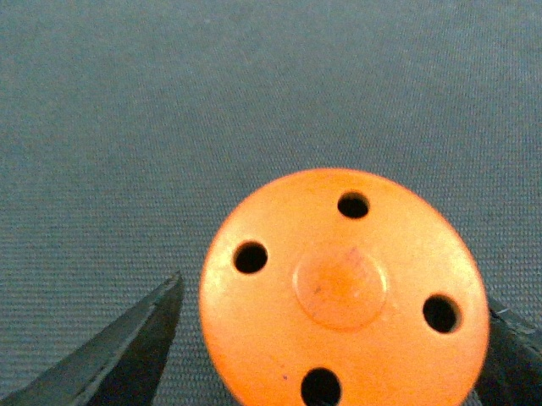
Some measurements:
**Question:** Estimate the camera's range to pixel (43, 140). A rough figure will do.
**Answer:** Around 18 centimeters

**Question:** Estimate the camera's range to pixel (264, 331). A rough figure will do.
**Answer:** Around 7 centimeters

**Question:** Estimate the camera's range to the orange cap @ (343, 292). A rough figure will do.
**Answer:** Around 7 centimeters

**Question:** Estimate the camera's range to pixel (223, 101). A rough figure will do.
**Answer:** Around 19 centimeters

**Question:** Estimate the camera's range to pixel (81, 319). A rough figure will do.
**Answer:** Around 13 centimeters

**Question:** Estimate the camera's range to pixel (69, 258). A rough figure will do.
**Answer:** Around 14 centimeters

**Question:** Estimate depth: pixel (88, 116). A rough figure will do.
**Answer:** Around 19 centimeters

